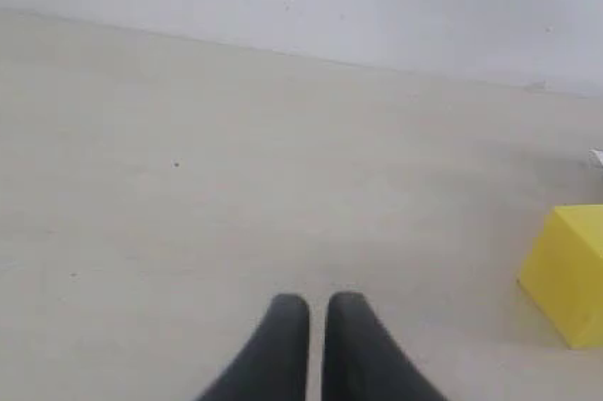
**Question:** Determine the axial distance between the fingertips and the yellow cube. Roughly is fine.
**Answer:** About 0.25 meters

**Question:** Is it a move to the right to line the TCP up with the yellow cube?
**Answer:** Yes

